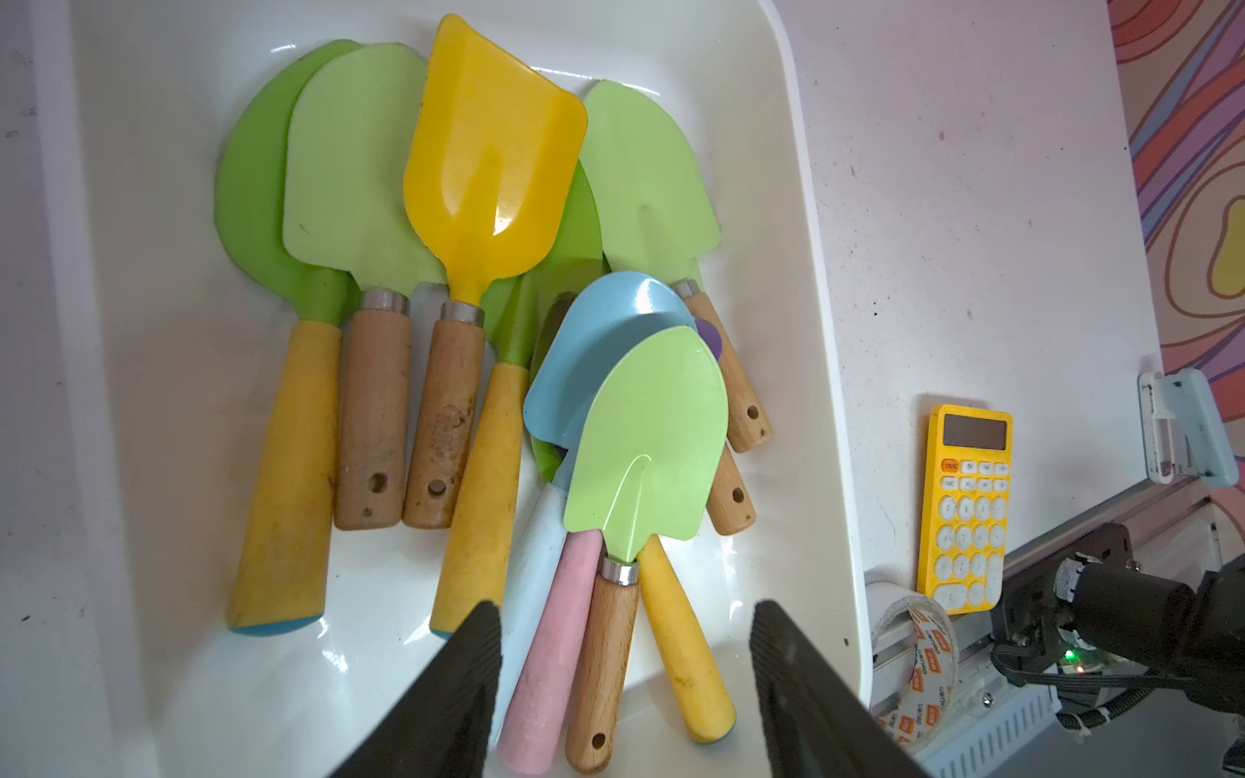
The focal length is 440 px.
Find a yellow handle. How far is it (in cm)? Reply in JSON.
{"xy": [679, 647], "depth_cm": 20.7}
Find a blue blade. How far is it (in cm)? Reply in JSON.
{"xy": [607, 316], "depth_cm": 19.2}
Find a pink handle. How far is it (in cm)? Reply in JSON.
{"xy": [552, 647], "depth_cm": 19.0}
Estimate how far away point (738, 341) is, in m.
0.240
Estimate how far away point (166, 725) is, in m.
0.111
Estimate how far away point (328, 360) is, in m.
0.166
